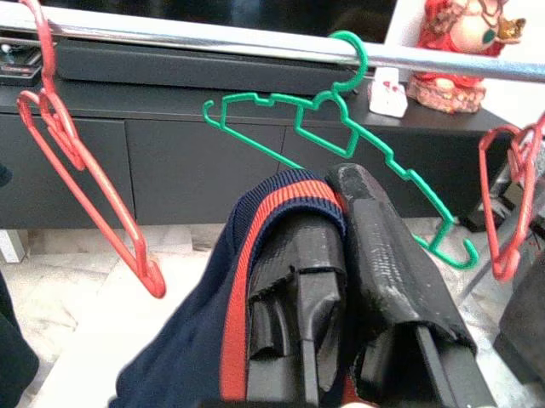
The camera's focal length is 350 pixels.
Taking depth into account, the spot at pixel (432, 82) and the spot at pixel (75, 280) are 1223 mm apart.
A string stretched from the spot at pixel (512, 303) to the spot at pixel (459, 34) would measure 774 mm.
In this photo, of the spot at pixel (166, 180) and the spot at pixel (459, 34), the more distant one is the spot at pixel (459, 34).
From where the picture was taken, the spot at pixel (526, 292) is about 906 mm away.
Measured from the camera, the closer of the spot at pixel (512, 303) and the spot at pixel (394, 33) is the spot at pixel (512, 303).
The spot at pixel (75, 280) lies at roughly 1001 mm from the camera.
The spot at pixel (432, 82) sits 1052 mm from the camera.
